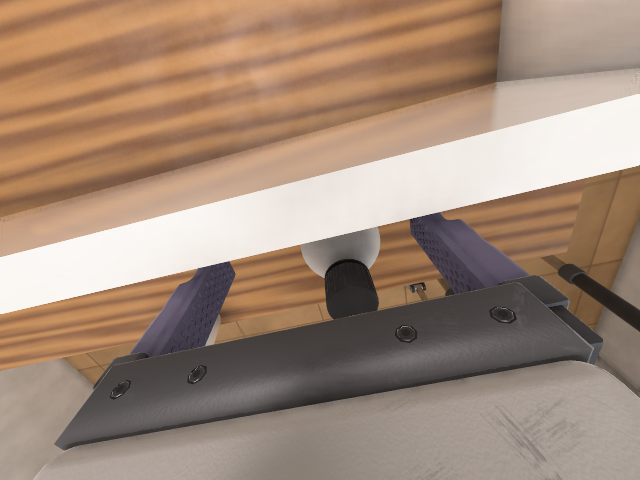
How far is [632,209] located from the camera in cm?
110.9

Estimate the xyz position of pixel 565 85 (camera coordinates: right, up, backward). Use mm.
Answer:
(122, 77, -126)

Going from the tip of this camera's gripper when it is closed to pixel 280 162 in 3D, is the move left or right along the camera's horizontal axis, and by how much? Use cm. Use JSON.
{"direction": "left", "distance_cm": 1.9}

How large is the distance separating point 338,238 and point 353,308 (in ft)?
0.14

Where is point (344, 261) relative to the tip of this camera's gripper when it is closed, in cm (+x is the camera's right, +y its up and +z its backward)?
(1.5, -1.1, 1.5)

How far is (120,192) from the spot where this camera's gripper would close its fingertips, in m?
0.16

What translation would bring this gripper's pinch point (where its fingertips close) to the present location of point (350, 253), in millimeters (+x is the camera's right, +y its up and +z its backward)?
(20, -7, 7)

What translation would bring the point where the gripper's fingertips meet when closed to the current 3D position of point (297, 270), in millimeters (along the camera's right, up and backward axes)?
(-24, -35, -143)

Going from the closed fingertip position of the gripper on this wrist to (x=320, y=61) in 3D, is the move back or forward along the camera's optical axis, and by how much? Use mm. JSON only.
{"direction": "forward", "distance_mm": 47}

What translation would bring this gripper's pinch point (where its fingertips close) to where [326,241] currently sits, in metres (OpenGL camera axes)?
(0.006, 0.000, -0.001)

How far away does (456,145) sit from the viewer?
8.9 cm

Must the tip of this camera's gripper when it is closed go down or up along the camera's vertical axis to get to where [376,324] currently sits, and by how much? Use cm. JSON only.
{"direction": "down", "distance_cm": 2.0}

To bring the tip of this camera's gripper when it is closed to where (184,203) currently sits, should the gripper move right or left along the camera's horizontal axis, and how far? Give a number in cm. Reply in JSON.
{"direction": "left", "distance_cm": 5.5}

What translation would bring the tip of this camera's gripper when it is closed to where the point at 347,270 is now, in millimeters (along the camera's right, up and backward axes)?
(16, -15, 23)

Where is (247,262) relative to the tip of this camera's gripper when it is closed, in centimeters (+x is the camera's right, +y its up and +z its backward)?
(-8.0, -2.5, -13.5)

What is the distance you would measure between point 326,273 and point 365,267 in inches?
0.86

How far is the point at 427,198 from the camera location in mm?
99

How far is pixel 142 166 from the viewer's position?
0.768 ft

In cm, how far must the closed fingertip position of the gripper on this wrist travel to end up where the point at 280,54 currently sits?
15.4
